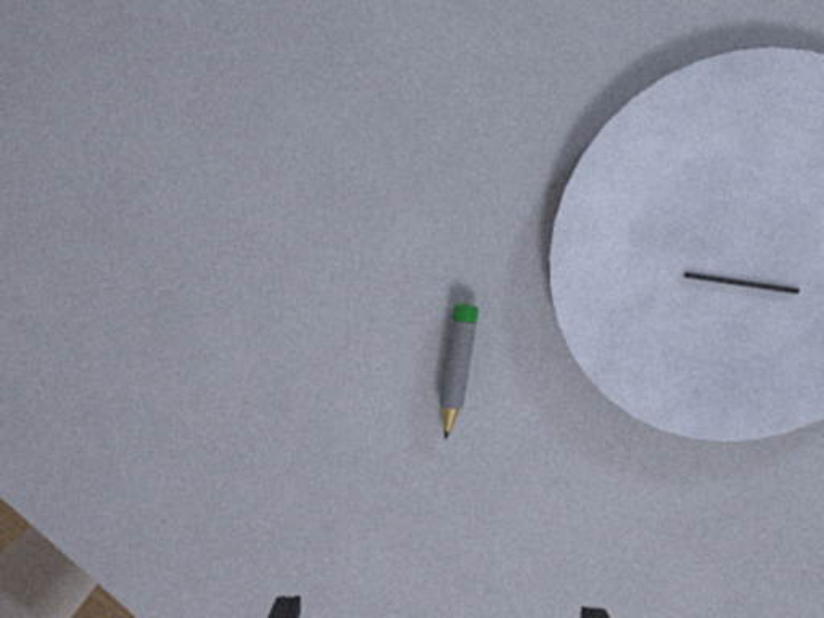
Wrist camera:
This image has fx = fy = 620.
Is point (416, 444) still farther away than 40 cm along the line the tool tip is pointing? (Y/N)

N

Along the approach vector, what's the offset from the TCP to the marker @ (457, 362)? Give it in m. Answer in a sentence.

The gripper's remaining advance to be level with the marker @ (457, 362) is 0.284 m.

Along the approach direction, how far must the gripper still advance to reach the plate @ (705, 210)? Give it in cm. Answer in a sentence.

The approach depth from the fingertips to the plate @ (705, 210) is about 29.5 cm.

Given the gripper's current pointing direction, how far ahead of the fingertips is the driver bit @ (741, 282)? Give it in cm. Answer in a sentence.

In the gripper's forward direction, the gap from the tips to the driver bit @ (741, 282) measures 29.1 cm.

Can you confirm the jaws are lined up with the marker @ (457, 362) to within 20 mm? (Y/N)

N

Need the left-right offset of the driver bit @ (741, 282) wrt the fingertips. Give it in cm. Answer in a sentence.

To line the gripper up with the driver bit @ (741, 282), it needs to move 21.6 cm to the right.

